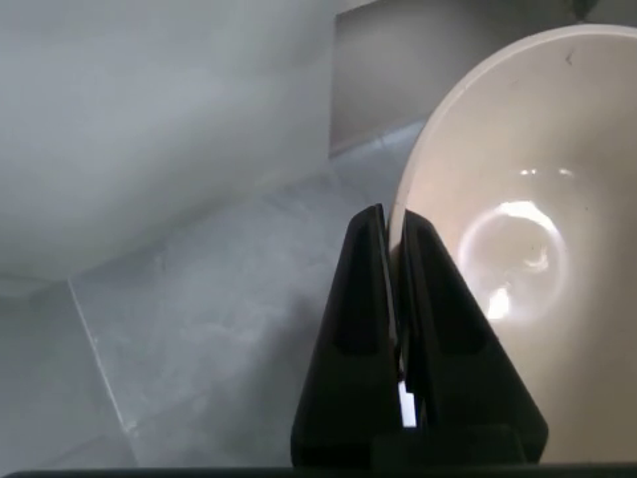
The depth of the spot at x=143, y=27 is 25.4 centimeters.
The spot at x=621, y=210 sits 15.2 centimeters from the camera.
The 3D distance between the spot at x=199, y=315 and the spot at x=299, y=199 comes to 23.7 centimeters.
